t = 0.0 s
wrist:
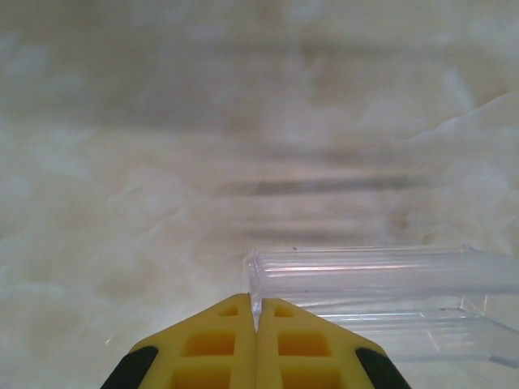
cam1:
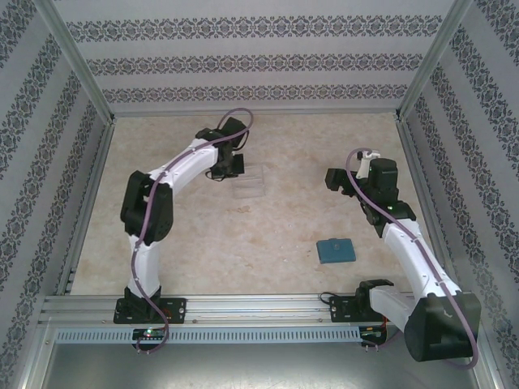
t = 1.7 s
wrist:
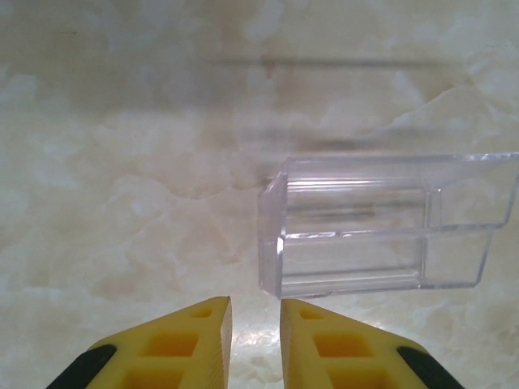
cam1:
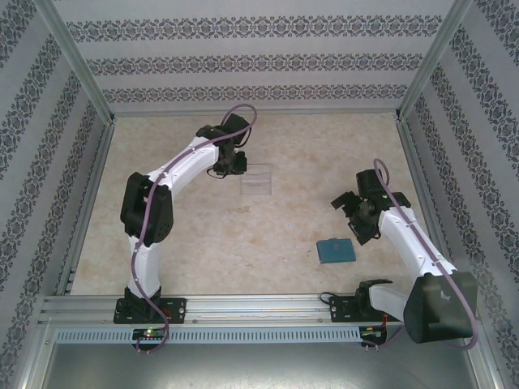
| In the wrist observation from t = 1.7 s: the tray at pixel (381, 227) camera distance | 19.6 cm |
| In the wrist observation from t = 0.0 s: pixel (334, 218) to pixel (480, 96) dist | 10.1 cm |
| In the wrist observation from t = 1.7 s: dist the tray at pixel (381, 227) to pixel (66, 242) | 18.5 cm |
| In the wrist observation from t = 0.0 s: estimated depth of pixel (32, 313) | 16.7 cm |
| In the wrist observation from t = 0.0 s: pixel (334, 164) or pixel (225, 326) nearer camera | pixel (225, 326) |
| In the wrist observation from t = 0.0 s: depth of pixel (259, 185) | 16.5 cm |
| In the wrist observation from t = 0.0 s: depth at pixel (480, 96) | 16.7 cm |
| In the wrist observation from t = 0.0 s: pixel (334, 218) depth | 17.2 cm |
